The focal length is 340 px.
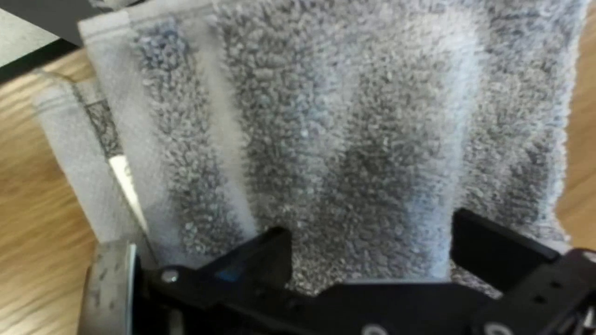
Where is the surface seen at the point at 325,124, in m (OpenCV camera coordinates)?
(0.010, -0.016, 0.122)

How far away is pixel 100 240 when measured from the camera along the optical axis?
116 millimetres

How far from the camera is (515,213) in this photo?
0.142 metres

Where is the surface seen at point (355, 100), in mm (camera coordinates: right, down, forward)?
(21, -24, 121)

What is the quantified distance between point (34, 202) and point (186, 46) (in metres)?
0.071

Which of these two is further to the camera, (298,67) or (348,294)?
(298,67)

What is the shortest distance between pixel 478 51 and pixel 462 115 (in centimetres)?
2.3

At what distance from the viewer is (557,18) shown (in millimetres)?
124

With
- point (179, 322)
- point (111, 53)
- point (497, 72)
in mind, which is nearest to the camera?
point (179, 322)

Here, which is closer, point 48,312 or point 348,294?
point 348,294

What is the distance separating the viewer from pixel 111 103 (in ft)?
0.362

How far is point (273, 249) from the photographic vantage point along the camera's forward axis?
103mm

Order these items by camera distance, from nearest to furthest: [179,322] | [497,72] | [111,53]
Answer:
[179,322] < [111,53] < [497,72]

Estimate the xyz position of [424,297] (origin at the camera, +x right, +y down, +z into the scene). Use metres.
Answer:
(0.033, 0.034, 0.090)

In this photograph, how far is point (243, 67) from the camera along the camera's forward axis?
113 millimetres

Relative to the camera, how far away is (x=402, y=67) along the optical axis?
11.9 centimetres

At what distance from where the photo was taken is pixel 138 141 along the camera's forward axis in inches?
4.50

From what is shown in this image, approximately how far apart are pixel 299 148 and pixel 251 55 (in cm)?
3.6

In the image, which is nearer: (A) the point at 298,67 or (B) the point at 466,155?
(A) the point at 298,67

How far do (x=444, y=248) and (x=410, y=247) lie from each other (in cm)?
1.3

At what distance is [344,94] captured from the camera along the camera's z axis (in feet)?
0.396

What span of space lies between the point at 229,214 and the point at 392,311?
0.068m

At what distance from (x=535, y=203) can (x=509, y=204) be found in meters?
0.010
